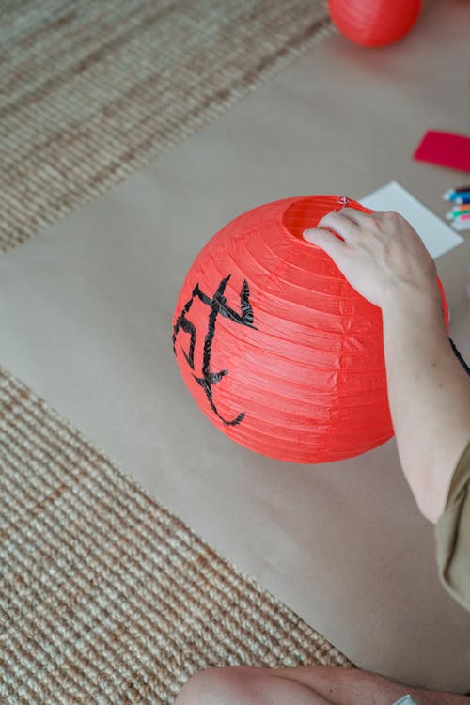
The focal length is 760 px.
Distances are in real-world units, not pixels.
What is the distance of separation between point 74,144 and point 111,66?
268 millimetres

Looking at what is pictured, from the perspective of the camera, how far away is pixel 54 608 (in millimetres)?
1057

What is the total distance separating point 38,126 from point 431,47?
913 millimetres

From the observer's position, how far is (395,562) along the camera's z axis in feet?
3.48

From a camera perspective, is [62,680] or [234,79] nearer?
[62,680]

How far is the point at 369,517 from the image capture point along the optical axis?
3.61ft

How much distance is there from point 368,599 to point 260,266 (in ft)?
1.61

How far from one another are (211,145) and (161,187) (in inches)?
6.2

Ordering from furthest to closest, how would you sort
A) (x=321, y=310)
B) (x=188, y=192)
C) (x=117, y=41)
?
(x=117, y=41) > (x=188, y=192) > (x=321, y=310)

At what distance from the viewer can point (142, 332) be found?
1305mm

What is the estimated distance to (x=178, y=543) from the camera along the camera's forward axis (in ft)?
3.62

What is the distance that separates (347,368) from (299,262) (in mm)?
132

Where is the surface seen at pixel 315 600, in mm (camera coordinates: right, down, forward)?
(110, 340, 1039)

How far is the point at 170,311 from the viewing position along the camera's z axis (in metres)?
1.33

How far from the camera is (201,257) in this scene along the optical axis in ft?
3.22

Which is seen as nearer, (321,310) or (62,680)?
(321,310)

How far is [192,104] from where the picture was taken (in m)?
1.67

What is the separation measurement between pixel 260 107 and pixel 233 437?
35.8 inches

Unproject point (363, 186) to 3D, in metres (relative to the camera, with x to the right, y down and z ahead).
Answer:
(0.25, -0.32, 1.48)

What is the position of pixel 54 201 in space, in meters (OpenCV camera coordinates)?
(-0.36, -0.30, 1.52)

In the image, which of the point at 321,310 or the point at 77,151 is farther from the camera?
the point at 77,151

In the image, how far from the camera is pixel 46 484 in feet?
3.82

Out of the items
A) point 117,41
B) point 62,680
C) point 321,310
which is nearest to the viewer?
point 321,310
